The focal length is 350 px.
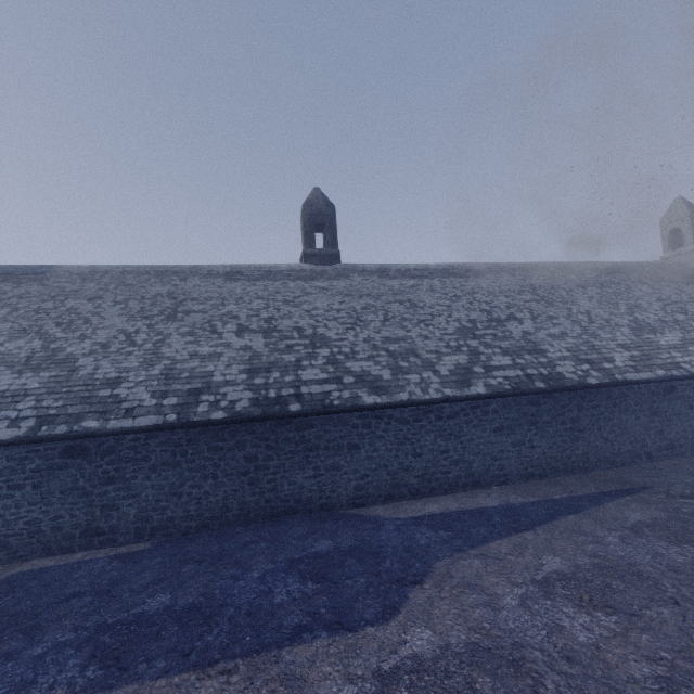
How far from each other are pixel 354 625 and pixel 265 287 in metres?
12.3

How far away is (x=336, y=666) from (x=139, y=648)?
3045 millimetres

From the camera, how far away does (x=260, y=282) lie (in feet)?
50.3

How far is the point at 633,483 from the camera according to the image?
1030 centimetres

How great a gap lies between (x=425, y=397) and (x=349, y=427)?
245cm

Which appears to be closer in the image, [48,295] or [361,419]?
[361,419]

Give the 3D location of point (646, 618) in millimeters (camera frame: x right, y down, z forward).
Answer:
(4418, 4003, 5113)

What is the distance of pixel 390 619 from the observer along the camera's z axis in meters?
5.46

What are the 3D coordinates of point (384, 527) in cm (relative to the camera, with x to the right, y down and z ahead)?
(93, 447, 859)

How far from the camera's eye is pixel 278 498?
9.44 meters

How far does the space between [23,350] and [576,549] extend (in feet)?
50.2

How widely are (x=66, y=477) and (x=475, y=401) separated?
1123cm

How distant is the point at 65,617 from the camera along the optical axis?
19.9 ft

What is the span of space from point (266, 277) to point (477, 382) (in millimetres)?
10112

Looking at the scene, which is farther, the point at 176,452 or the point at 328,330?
the point at 328,330

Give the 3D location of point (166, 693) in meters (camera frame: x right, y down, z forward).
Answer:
(-2.31, 4.44, 4.45)

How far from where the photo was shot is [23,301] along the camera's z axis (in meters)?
12.3

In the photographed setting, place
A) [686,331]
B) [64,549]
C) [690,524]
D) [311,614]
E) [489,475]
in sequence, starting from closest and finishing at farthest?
[311,614] → [690,524] → [64,549] → [489,475] → [686,331]

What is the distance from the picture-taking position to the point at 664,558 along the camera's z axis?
21.4 feet

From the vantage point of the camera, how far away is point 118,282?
46.3 ft

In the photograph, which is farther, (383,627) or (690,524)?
(690,524)

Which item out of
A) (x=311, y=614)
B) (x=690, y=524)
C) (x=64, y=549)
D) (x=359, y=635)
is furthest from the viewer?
(x=64, y=549)

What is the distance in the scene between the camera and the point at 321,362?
11227 mm
